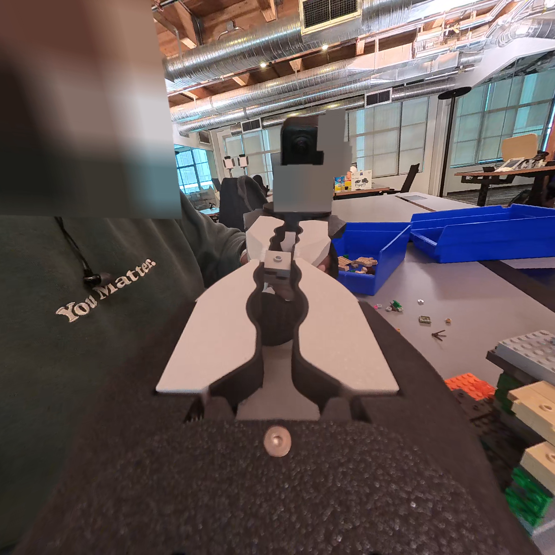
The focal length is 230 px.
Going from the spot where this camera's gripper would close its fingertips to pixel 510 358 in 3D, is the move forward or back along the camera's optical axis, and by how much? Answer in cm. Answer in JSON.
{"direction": "forward", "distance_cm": 4.8}

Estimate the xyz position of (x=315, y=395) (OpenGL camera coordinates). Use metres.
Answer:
(0.012, -0.037, -0.072)

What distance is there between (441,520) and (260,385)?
5.1 cm

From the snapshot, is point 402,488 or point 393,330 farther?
point 393,330

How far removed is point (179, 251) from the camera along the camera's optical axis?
0.38m

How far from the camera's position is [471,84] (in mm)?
4715

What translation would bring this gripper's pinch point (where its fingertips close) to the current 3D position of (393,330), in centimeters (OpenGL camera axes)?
(4.1, -2.7, 6.2)

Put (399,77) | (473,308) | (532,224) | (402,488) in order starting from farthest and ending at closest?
1. (399,77)
2. (532,224)
3. (473,308)
4. (402,488)

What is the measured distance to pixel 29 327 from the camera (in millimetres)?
190

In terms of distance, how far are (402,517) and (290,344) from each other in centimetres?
35.0

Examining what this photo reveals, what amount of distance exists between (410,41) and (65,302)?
649.1 centimetres

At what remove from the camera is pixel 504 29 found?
3.58m

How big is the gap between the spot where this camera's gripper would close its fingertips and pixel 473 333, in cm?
37.4

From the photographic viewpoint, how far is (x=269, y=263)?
0.14m

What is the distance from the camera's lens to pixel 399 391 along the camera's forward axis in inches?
2.48

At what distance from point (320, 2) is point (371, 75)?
2728mm

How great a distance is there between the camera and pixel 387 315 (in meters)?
0.42

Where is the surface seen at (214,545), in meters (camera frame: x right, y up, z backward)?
(-0.010, -0.043, -0.037)

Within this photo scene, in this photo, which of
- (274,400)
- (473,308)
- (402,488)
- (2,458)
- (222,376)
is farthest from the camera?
(473,308)

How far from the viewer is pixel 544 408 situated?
14.0 centimetres

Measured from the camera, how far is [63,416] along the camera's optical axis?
189 mm

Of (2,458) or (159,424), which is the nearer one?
(159,424)

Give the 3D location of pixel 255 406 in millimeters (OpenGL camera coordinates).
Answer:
(-26, -156, -281)

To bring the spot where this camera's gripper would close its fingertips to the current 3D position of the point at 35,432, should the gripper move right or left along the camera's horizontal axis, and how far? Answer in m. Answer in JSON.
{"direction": "left", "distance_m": 0.182}

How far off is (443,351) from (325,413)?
355 millimetres

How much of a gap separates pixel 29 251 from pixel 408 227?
26.85 inches

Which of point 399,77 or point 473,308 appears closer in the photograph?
point 473,308
